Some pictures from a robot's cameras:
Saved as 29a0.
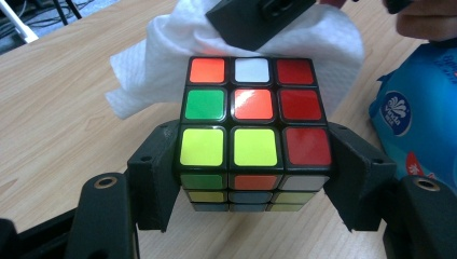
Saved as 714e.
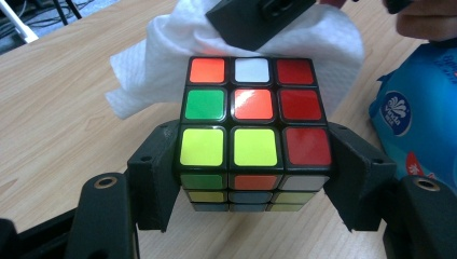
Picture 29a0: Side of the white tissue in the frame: right.
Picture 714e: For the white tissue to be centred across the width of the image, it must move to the left.
